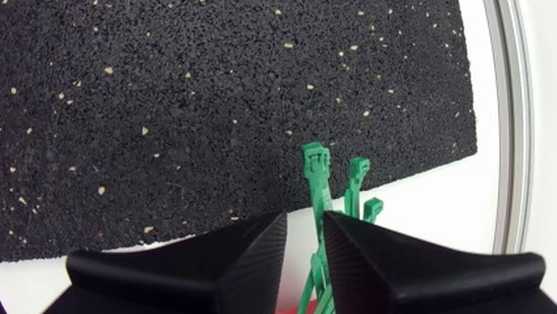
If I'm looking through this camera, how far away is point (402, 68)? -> Roughly 0.219 m
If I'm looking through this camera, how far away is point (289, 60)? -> Roughly 0.188 m
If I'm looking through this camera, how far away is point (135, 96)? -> Roughly 0.160 m
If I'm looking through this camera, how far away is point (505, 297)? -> Roughly 0.034 m
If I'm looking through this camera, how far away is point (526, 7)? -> Roughly 0.245 m
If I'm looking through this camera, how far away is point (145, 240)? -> Roughly 0.172 m
